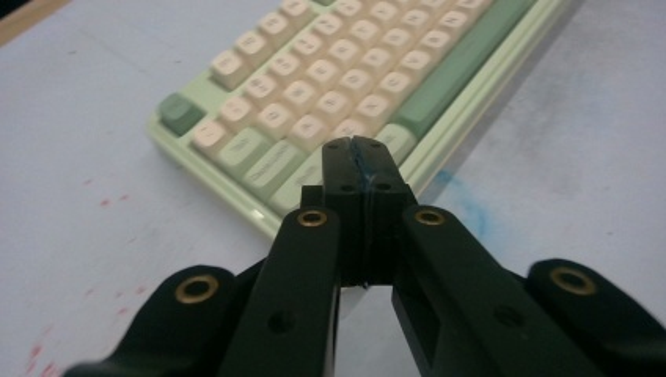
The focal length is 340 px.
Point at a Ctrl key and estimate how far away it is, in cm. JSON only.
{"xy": [179, 113], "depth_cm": 17.7}
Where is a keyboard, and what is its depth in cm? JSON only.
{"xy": [390, 71], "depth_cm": 18.5}
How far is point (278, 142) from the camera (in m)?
0.167
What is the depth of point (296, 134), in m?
0.168
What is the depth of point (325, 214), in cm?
8.1
